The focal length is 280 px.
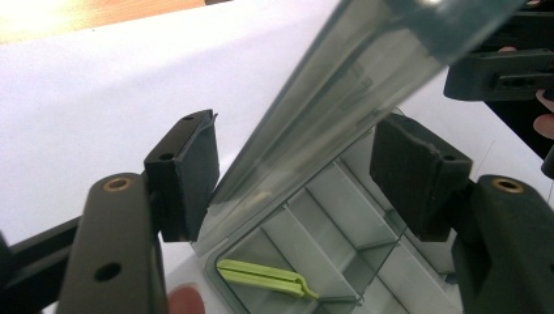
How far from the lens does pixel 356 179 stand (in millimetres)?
240

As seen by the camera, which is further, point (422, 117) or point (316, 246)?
point (422, 117)

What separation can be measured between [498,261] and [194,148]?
0.082 m

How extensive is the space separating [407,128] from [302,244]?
0.093 metres

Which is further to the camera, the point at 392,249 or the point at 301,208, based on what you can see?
the point at 301,208

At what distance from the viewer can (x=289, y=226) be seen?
161 mm

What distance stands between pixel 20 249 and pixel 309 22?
32.0 cm

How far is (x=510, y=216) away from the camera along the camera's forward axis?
62mm

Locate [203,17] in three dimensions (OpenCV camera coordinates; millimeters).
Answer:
(-67, -125, 254)

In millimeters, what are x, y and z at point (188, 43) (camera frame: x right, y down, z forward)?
(-73, -94, 234)

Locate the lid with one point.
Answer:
(339, 111)

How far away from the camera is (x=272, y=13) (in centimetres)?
29.7

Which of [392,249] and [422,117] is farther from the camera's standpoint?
[422,117]

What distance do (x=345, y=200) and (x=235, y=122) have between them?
0.326 ft

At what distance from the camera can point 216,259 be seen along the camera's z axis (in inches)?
6.49

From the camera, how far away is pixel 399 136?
93mm

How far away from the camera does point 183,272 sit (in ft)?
0.519

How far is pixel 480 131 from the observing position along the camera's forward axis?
36.0cm
